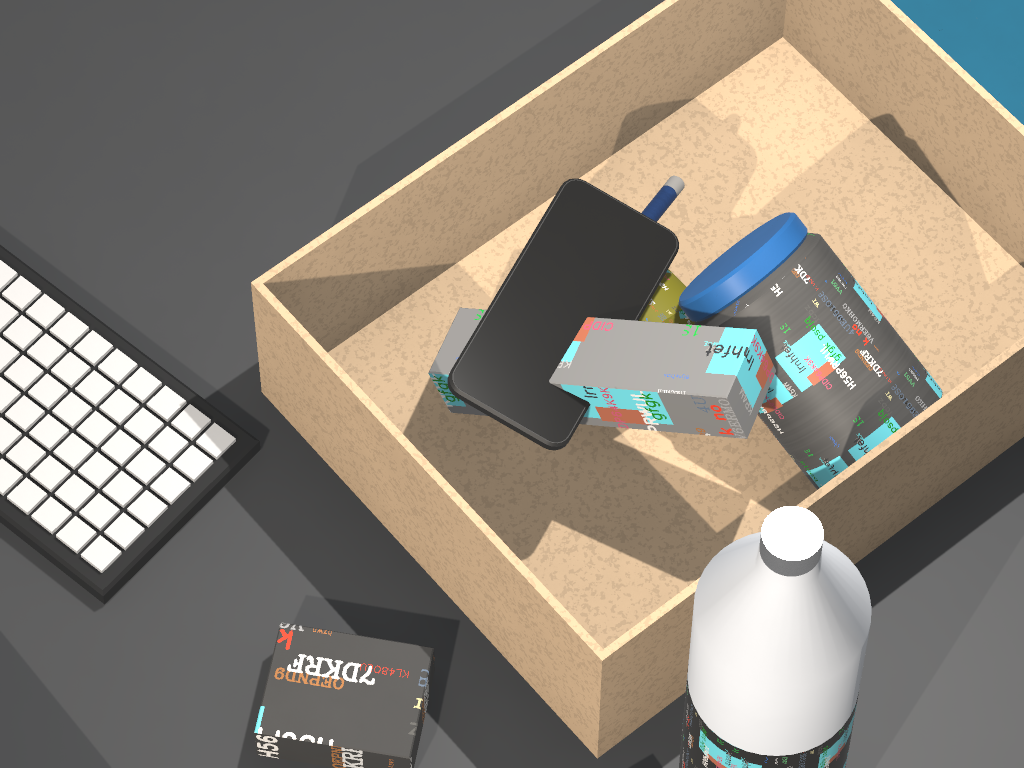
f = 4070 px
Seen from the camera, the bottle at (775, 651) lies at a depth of 6.5 feet.
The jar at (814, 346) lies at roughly 7.3 feet from the camera.
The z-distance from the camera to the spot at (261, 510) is 7.6 feet.
